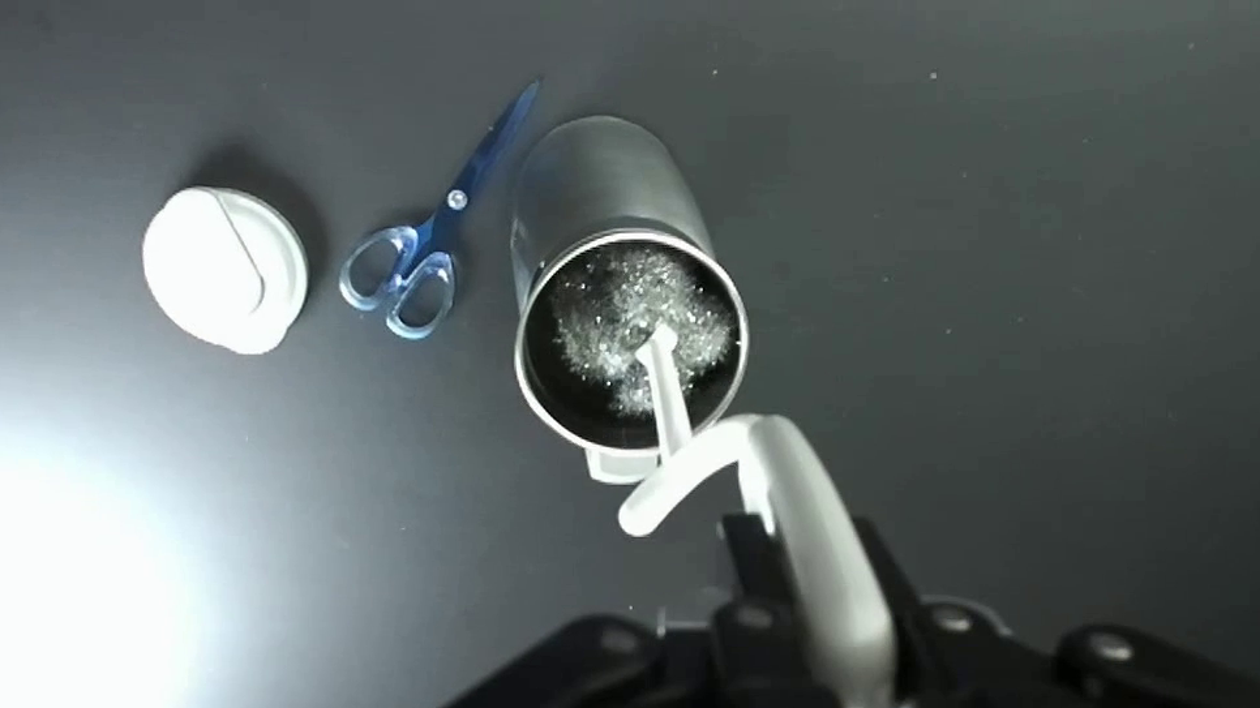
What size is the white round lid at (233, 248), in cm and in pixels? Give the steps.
Real span ~ 8.7 cm
Endpoints: (192, 332), (258, 199)
Span in pixels = sqrt((258 - 192)**2 + (332 - 199)**2) = 148 px
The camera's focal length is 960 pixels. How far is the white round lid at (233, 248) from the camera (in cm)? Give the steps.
Depth = focal length * real span / span in pixels = 960 * 8.7 / 148 = 56.4 cm
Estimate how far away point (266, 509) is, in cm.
62.5
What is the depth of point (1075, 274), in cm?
59.3
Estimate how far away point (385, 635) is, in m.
0.683
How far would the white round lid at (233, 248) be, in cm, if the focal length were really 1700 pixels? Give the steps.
Depth = focal length * real span / span in pixels = 1700 * 8.7 / 148 = 99.9 cm
